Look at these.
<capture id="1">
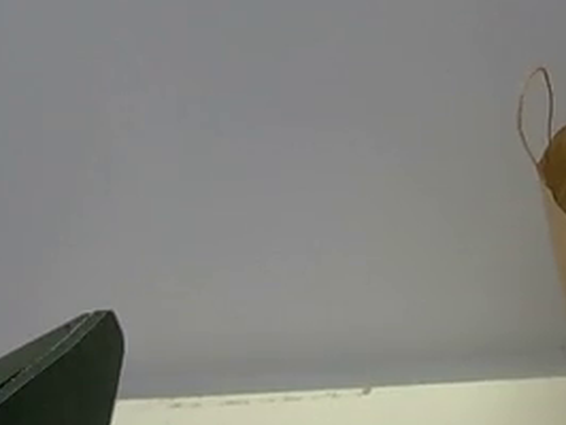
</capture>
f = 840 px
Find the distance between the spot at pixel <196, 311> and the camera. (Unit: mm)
1017
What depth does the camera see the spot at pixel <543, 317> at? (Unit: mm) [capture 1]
906
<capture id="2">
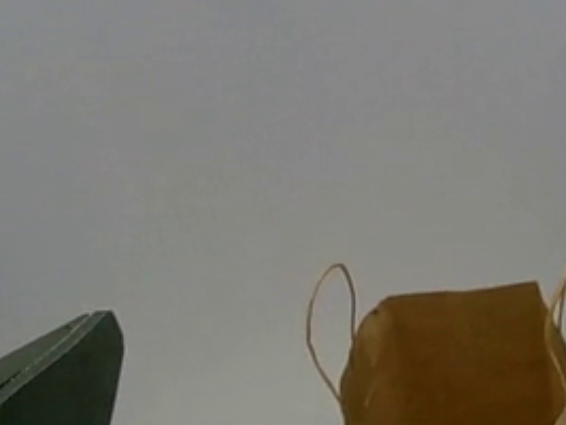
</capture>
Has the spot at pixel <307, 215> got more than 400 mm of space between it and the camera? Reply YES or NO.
YES
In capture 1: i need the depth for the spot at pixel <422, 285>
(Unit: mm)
926
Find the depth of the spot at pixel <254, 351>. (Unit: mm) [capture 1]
1022
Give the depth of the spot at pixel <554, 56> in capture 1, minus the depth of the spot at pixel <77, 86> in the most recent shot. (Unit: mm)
-126
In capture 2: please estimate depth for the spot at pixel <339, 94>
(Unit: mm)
852
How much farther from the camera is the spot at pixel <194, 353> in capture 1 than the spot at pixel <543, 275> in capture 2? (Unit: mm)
174
